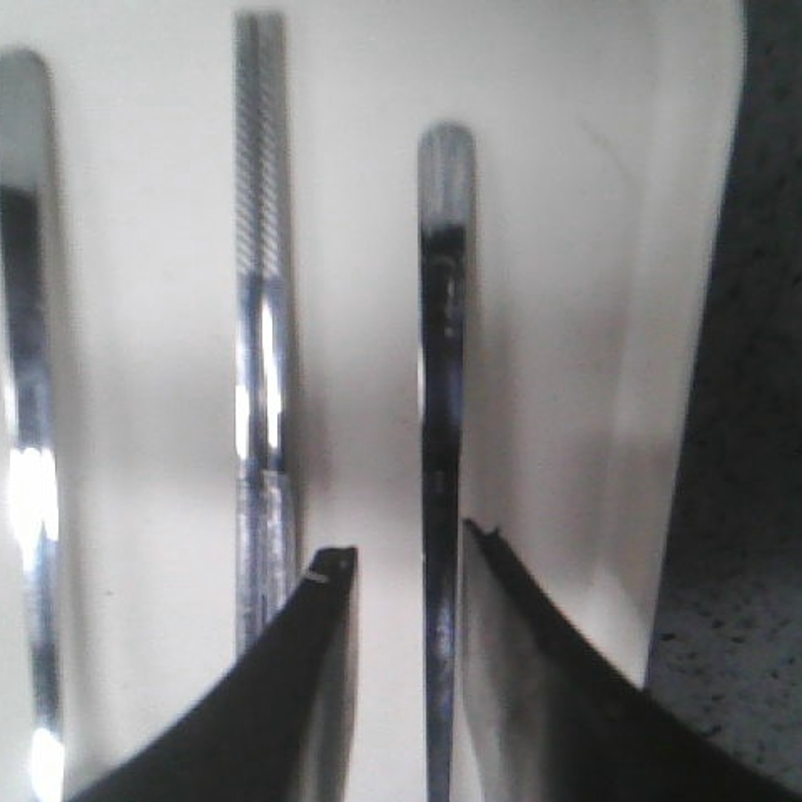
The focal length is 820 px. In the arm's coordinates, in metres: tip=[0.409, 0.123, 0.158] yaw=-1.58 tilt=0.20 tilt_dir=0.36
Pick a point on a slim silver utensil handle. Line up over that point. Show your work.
Slim silver utensil handle: pixel (27, 213)
Where the gripper would land: (433, 512)
Error right in the image ≈ -0.070 m
Error up in the image ≈ 0.057 m
Image right, in the arm's axes = (cos(yaw), sin(yaw)) = (cos(-1.58), sin(-1.58)) = (-0.009, -1.000)
Image up, in the arm's axes = (-sin(yaw), cos(yaw)) = (1.000, -0.009)
Move = error right × image right + error up × image up = -0.070 × (-0.009, -1.000) + 0.057 × (1.000, -0.009) = (0.058, 0.069) m
Goal = tip + move = (0.409, 0.123) + (0.058, 0.069) = (0.467, 0.192) m
Distance to move = √(0.058² + 0.069²) = 0.090 m
Lined up before the move (within 0.02 m)? 0.090 ≥ 0.02, so no
